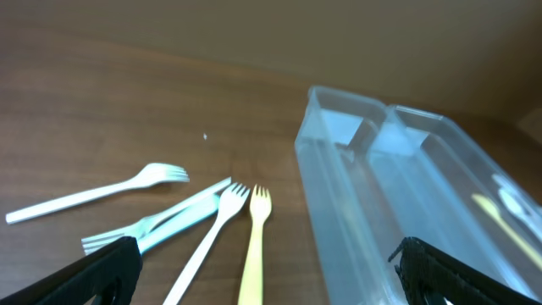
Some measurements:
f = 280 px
**Question:** How much distance lies between the spot at (299,164) and the spot at (441,49), point to point, in cm?
**Answer:** 51.3 cm

**Question:** Please report the distance between the lens and the spot at (121,168). [cm]
**Answer:** 32.0 cm

**Question:** Estimate the camera's range to the spot at (299,164). [cm]
**Answer:** 41.5 cm

**Question:** What is the Euclidean distance between the spot at (382,109) and the spot at (121,168), in cm?
**Answer:** 37.4 cm

**Question:** distance from camera to the spot at (441,49), in cm?
**Answer:** 65.4 cm

**Question:** Could you estimate how far the spot at (286,193) is from the camera, in cm?
**Answer:** 36.7 cm

**Question:** What's the distance to the spot at (154,102) from the camera position, in cm?
**Answer:** 42.8 cm

**Question:** distance camera the spot at (104,164)
[cm]
**Answer:** 31.7 cm

